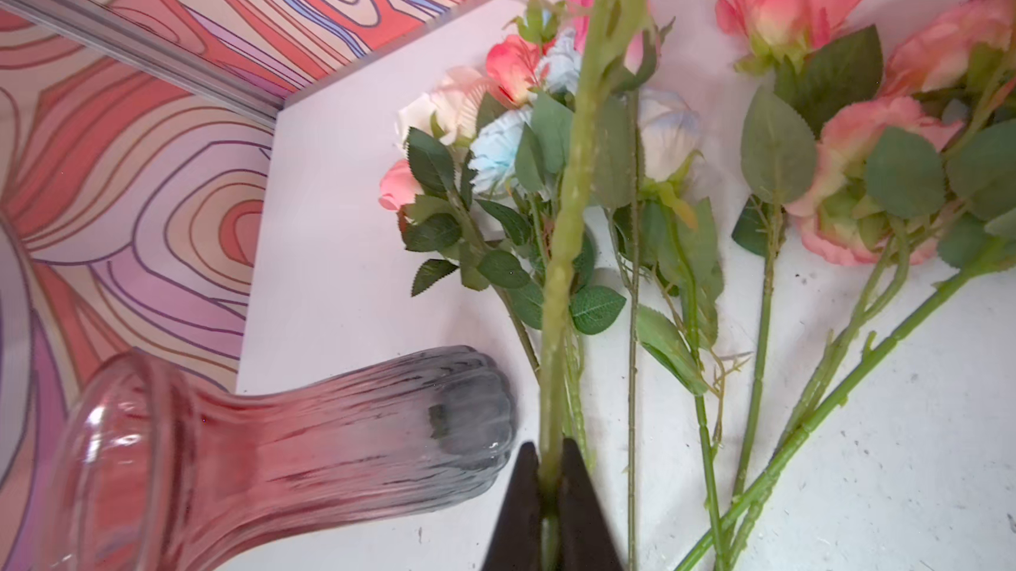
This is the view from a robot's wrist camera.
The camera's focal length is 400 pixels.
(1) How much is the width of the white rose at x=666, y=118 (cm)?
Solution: About 3.8 cm.
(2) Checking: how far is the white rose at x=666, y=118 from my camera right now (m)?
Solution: About 0.240 m.
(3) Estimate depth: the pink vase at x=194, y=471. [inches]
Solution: About 5.2 in.
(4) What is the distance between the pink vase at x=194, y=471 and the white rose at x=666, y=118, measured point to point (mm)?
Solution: About 262 mm.
